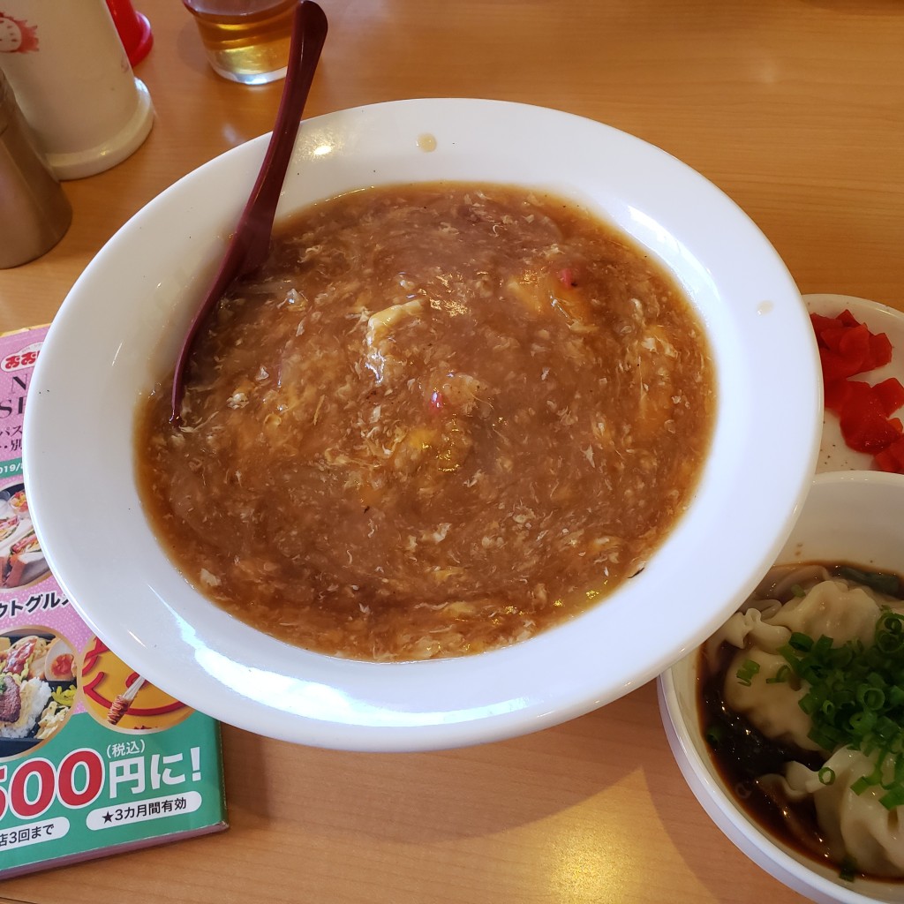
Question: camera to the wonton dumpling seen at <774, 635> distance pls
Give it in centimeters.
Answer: The camera is 37.6 centimetres from the wonton dumpling seen at <774, 635>.

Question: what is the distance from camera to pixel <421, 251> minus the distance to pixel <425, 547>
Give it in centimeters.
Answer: Approximately 6.2 centimetres.

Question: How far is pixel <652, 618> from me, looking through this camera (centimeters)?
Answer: Approximately 32.7 centimetres.

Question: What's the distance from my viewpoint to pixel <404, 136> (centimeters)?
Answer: I'd estimate 42.7 centimetres.

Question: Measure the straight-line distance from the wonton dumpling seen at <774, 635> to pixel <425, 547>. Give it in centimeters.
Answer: Straight line: 12.3 centimetres.

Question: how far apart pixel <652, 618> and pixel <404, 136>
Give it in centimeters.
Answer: 21.4 centimetres or so.

